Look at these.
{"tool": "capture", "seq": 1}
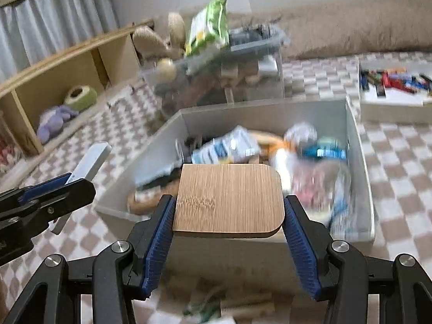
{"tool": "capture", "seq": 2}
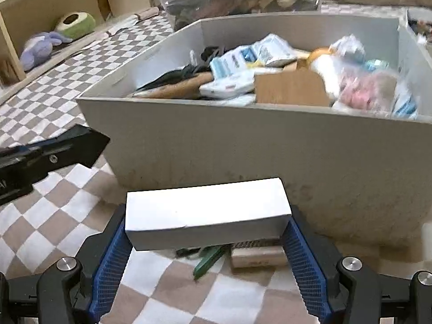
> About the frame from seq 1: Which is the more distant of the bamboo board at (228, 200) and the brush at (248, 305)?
Comparing the bamboo board at (228, 200) with the brush at (248, 305), the object at greater depth is the brush.
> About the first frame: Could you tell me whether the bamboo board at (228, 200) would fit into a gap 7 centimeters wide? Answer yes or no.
Yes
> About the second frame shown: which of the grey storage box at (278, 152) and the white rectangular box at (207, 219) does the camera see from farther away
Of the pair the grey storage box at (278, 152) and the white rectangular box at (207, 219), the one farther out is the grey storage box.
